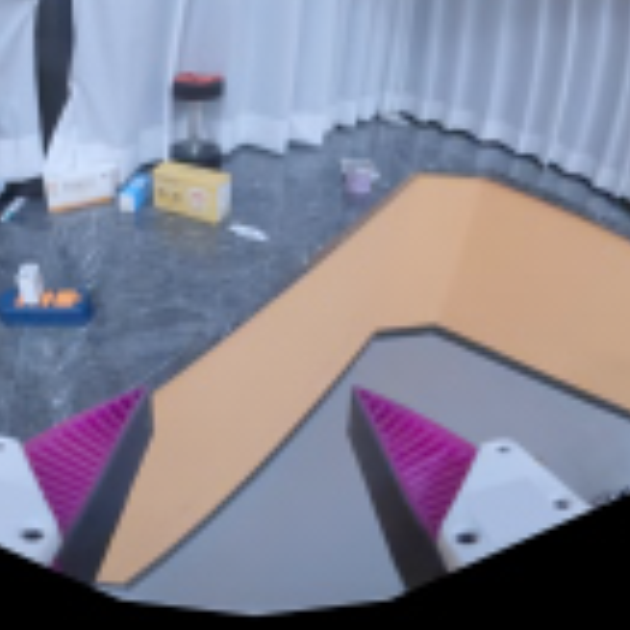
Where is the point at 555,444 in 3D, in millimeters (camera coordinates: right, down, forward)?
(1121, 652, 1633)

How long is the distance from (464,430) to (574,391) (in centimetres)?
75.5

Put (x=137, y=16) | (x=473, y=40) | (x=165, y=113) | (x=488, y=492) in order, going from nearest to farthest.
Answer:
(x=488, y=492) < (x=137, y=16) < (x=165, y=113) < (x=473, y=40)

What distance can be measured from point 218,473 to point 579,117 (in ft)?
6.701

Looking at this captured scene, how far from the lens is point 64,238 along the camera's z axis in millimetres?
774

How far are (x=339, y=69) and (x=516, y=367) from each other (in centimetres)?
162.4

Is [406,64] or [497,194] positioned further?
[406,64]

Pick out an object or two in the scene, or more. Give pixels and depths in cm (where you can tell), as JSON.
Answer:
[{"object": "light wooden band", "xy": [295, 348]}, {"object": "yellow box", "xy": [189, 189], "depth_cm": 87.0}]

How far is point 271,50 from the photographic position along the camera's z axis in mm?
1065

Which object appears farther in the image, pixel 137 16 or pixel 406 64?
pixel 406 64

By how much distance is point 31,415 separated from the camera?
0.459 meters

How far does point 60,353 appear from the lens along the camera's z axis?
1.813 feet

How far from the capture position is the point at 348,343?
63.48 inches

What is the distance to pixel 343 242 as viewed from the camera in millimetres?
1028

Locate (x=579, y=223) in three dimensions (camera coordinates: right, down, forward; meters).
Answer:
(1.107, -0.307, 1.450)

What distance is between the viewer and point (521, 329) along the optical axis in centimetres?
185.8

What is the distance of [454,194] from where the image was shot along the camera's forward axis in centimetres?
157.1

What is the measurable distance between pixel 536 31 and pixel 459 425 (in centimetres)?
174.4
